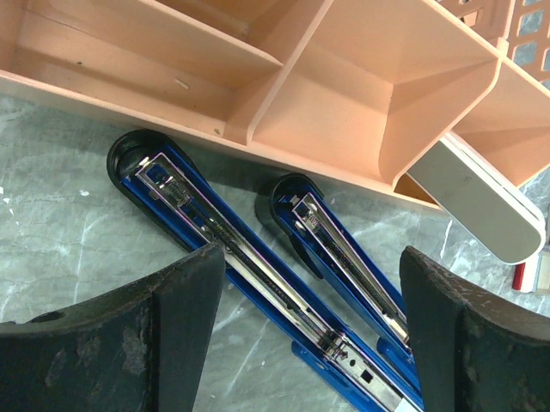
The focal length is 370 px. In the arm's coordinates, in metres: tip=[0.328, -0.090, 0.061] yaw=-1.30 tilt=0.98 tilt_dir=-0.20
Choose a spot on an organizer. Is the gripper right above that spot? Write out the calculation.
Organizer: pixel (322, 87)
Where the gripper would land: (255, 236)
Gap right in the image ≈ 0.022 m
Gap up in the image ≈ 0.074 m
Image right, in the arm's axes = (cos(yaw), sin(yaw)) = (cos(-1.30), sin(-1.30)) = (0.267, -0.964)
Image up, in the arm's axes = (-sin(yaw), cos(yaw)) = (0.964, 0.267)
Move = gap right × image right + gap up × image up = 0.022 × (0.267, -0.964) + 0.074 × (0.964, 0.267) = (0.077, -0.001) m
Target = tip + move = (0.328, -0.090) + (0.077, -0.001) = (0.405, -0.091) m
Distance to move = √(0.077² + (-0.001)²) = 0.077 m
Lined up (within 0.02 m)? 0.077 ≥ 0.02, so no
